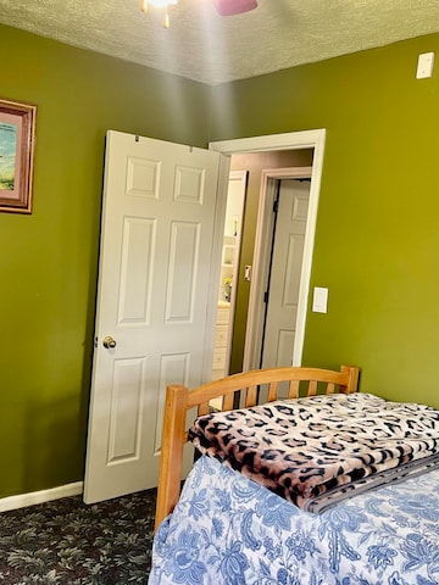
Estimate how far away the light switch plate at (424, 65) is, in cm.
205.1
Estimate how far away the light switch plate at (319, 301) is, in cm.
242.6
